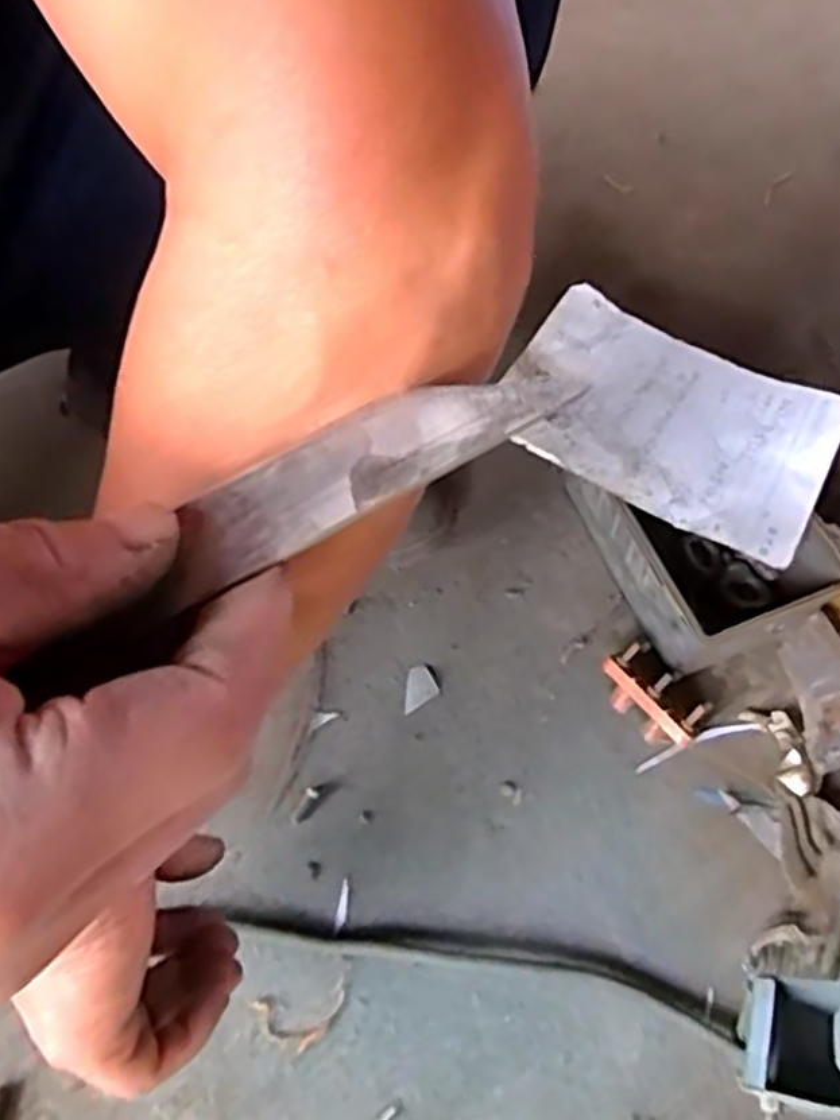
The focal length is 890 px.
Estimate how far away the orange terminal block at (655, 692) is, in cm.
52.0
